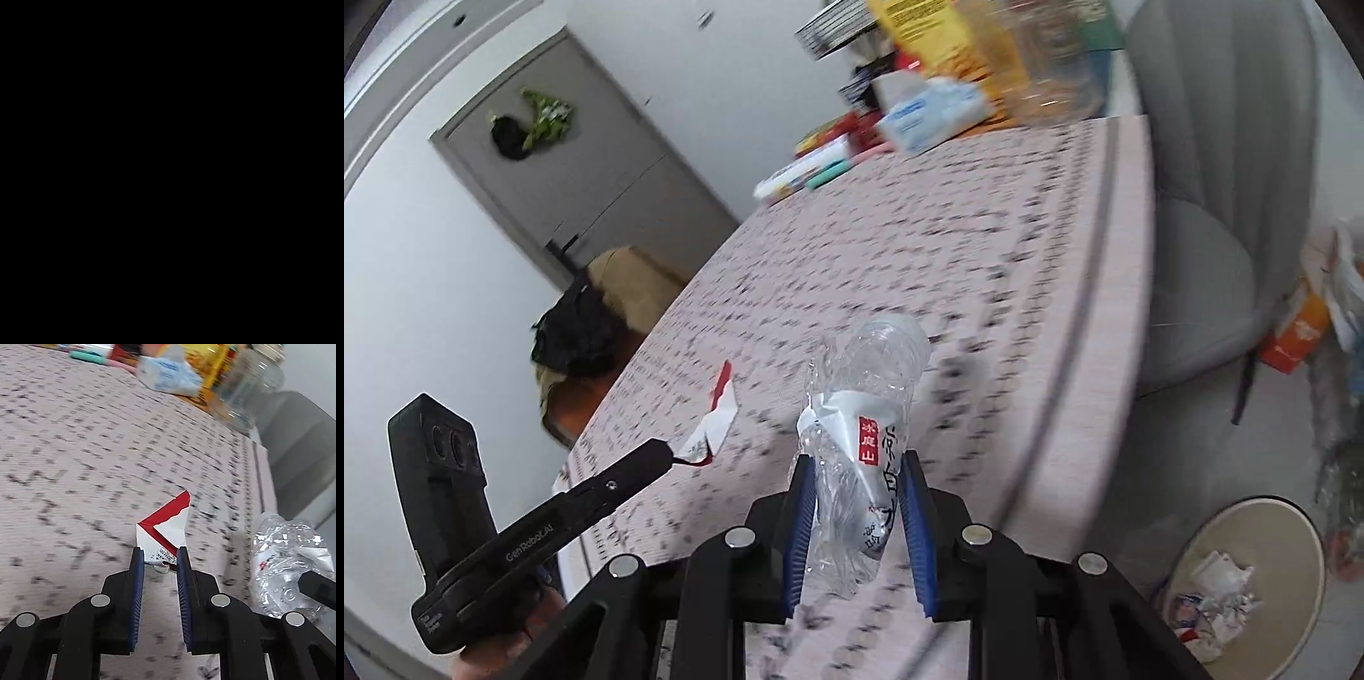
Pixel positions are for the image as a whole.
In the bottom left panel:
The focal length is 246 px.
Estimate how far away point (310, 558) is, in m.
0.16
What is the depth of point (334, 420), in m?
0.67
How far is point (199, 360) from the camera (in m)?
0.61
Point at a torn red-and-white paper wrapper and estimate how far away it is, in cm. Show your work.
Pixel: (164, 526)
Opposite edges: (136, 525), (185, 529)
Span in the image = √((185 − 136)² + (529 − 525)²) = 49 px
Physical span ≈ 3.2 cm
Depth = focal length × physical span ÷ span in the image = 246 × 3.2 ÷ 49 = 16.1 cm
